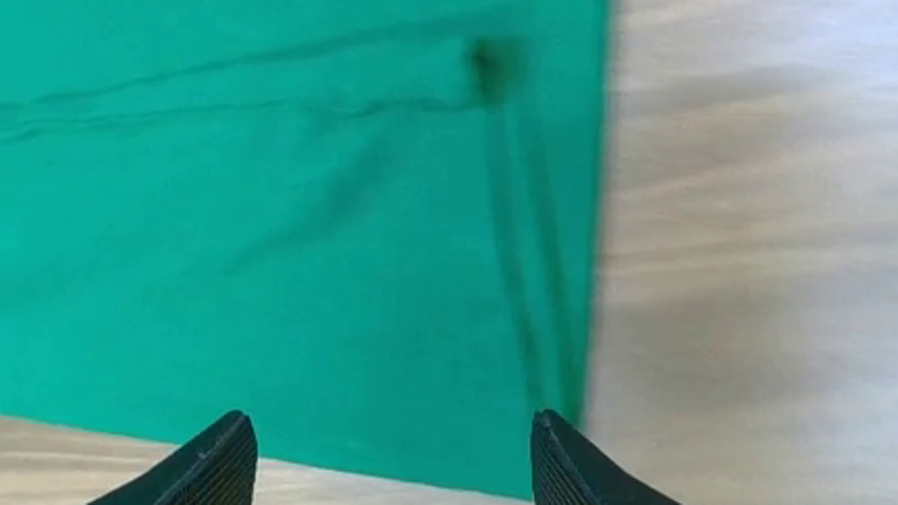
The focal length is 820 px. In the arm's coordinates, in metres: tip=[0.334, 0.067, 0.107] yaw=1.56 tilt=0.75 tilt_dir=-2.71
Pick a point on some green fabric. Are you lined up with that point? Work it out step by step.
Green fabric: at (163, 123)
Going straight down, the gripper lands at: (518, 325)
Gap right in the picture ≈ -0.116 m
Gap up in the picture ≈ 0.058 m
Picture right, in the arm's axes = (cos(yaw), sin(yaw)) = (cos(1.56), sin(1.56)) = (0.011, 1.000)
Picture up, in the arm's axes = (-sin(yaw), cos(yaw)) = (-1.000, 0.011)
Move = gap right × picture right + gap up × picture up = -0.116 × (0.011, 1.000) + 0.058 × (-1.000, 0.011) = (-0.059, -0.115) m
New position = tip + move = (0.334, 0.067) + (-0.059, -0.115) = (0.275, -0.048) m
Distance to move = √((-0.059)² + (-0.115)²) = 0.129 m
Lined up (within 0.02 m)? 0.129 ≥ 0.02, so no
